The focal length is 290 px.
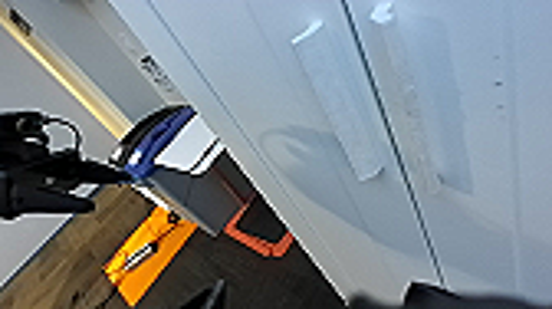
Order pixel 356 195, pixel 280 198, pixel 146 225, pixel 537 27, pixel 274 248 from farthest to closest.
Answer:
pixel 146 225 > pixel 274 248 > pixel 280 198 > pixel 356 195 > pixel 537 27

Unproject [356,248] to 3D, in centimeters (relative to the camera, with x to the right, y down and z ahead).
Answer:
(19.1, 19.7, 61.8)

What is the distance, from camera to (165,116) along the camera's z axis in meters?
1.644

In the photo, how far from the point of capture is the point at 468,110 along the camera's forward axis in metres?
0.245

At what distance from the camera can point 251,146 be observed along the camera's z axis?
549mm

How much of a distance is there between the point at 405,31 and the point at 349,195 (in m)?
0.291

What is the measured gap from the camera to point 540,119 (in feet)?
0.704

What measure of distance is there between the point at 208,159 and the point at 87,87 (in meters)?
1.092

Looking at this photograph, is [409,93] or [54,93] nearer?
[409,93]

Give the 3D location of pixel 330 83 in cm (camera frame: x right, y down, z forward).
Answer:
(6.2, -7.4, 28.8)

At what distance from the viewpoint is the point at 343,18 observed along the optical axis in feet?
0.816

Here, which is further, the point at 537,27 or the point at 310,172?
the point at 310,172

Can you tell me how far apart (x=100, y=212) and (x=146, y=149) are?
1.685 metres

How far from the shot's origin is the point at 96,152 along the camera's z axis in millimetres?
2007

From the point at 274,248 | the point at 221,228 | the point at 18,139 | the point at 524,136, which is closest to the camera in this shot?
the point at 524,136

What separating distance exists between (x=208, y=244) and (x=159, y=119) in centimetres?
78.7

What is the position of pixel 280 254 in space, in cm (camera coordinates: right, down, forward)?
(6.3, 48.4, 141.9)

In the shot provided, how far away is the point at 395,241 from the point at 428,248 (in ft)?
0.186

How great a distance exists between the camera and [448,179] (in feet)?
1.030

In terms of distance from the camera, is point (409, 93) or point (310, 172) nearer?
point (409, 93)

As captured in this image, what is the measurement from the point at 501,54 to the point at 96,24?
184.7 centimetres

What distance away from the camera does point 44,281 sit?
2.296 meters

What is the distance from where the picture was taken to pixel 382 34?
214 mm
